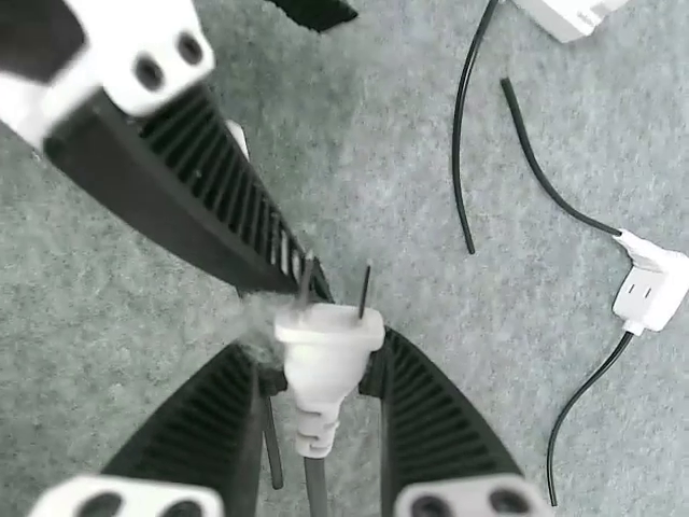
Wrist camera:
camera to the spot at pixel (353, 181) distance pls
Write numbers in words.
Two hundred thirty-five millimetres
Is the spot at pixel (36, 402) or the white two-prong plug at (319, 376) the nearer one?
The white two-prong plug at (319, 376)
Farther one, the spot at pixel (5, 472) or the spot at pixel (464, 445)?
The spot at pixel (5, 472)
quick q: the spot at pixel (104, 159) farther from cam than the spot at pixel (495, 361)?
No
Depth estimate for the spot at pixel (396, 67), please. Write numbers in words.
Two hundred thirty-one millimetres
